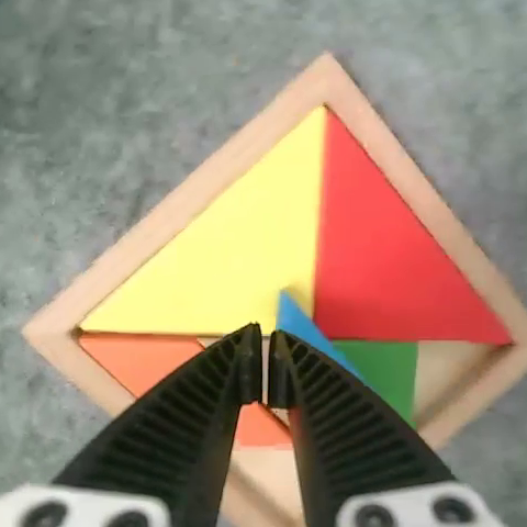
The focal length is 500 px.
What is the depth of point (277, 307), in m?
0.155
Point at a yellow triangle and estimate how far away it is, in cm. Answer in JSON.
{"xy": [216, 279], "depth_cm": 15.1}
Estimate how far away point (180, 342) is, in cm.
15.3
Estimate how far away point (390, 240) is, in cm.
15.7
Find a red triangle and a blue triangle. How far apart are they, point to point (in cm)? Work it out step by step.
Red triangle: pixel (389, 284), depth ≈ 16.0 cm
Blue triangle: pixel (291, 318), depth ≈ 15.1 cm
Difference across the image ≈ 3.3 cm
Depth difference = 16.0 - 15.1 = 0.9 cm
Distance = √(difference across the image² + depth difference²) = √(3.3² + 0.9²) = 3.4 cm
